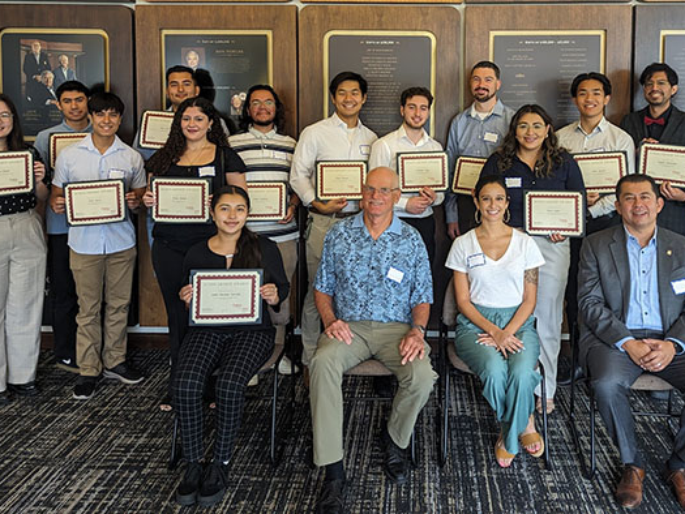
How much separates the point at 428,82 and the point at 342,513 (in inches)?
127

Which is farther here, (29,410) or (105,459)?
(29,410)

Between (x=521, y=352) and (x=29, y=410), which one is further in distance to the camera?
(x=29, y=410)

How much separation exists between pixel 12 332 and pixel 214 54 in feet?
7.93

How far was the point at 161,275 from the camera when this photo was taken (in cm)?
396

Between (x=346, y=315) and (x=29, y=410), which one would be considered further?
(x=29, y=410)

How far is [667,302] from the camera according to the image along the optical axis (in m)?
3.25

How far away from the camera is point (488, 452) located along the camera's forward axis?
349 cm

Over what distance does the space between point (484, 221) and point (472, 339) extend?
634mm

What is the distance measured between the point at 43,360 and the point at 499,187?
375cm

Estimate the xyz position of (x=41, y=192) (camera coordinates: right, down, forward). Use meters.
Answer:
(-1.94, -0.42, 4.40)

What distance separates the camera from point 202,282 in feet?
10.8

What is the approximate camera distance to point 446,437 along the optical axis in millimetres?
3431

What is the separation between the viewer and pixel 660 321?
10.7ft

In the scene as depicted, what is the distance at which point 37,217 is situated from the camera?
4482 millimetres

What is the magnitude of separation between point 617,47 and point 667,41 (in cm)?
35

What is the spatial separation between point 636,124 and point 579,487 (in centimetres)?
252

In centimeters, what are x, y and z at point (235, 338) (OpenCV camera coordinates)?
(-54, 41, 341)

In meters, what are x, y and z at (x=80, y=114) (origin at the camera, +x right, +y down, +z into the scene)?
(-1.85, -1.01, 4.81)

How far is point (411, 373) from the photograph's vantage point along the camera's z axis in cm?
313

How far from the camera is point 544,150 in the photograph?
3832mm
